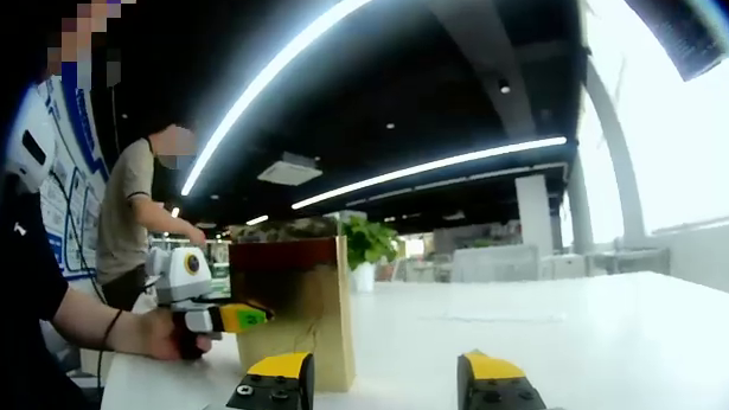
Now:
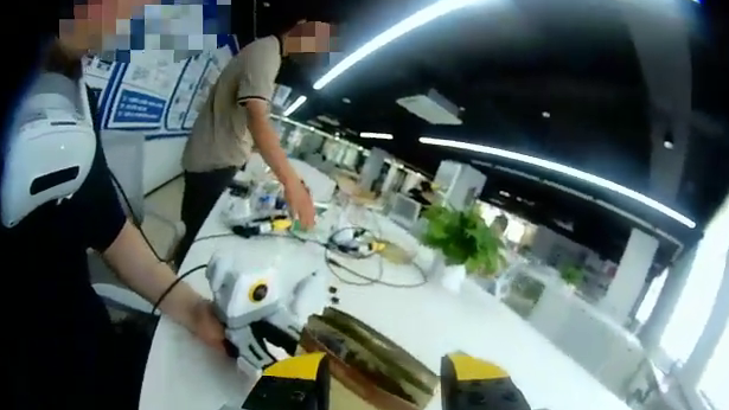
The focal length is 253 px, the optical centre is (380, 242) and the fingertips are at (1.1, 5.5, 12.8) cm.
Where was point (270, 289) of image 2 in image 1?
[201, 265]
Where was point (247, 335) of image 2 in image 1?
[192, 304]
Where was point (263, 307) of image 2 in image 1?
[199, 283]
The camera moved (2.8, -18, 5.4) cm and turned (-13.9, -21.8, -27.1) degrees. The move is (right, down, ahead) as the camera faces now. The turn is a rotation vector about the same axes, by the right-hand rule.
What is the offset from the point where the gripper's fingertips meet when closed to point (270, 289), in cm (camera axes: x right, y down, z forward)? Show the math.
In image 1: (201, 265)
Lens distortion: too large to triangulate
Depth by eye: about 26.1 cm
Right of the camera: about -12.3 cm
Down from the camera: about 5.4 cm
From the fingertips = (right, down, depth) - fingertips = (-12.3, 5.4, 26.1) - (1.1, 5.5, 12.8) = (-13.4, -0.1, 13.3) cm
Between the fingers? no
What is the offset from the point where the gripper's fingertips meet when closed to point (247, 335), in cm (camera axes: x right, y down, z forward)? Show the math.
In image 1: (192, 304)
Lens distortion: too large to triangulate
Depth by eye: about 23.6 cm
Right of the camera: about -14.7 cm
Down from the camera: about 10.4 cm
From the fingertips = (right, down, depth) - fingertips = (-14.7, 10.4, 23.6) - (1.1, 5.5, 12.8) = (-15.8, 4.9, 10.8) cm
Between the fingers? no
